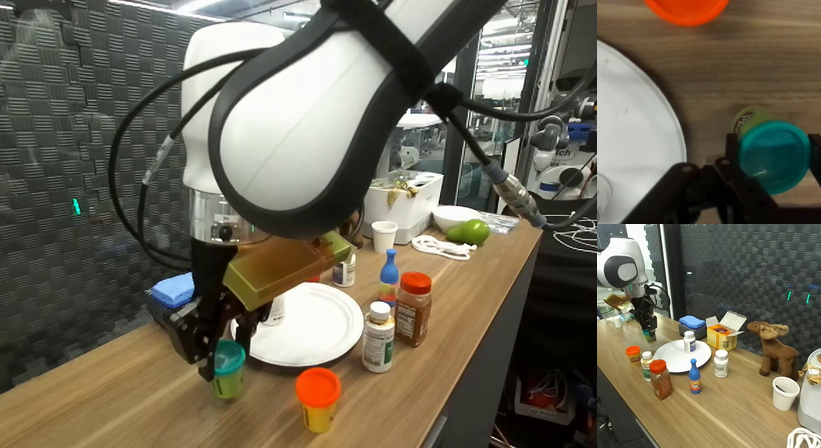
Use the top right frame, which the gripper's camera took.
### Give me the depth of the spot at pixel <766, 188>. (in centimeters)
16.4 centimeters

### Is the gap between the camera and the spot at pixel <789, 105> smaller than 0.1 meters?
no

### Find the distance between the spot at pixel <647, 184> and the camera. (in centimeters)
24.9 centimeters

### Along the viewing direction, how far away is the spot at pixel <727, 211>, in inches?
4.1 inches

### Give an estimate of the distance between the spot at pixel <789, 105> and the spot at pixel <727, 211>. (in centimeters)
14.4 centimeters

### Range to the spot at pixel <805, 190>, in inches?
10.5 inches

